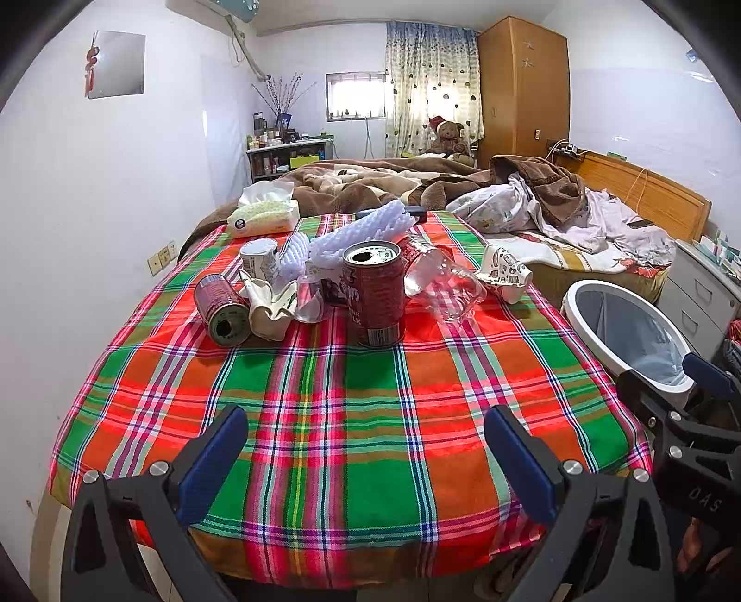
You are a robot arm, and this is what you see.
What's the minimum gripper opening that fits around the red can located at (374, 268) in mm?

Around 49 mm, I'd say.

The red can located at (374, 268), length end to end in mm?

It's about 93 mm long.

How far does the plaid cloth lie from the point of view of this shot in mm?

About 159 mm.

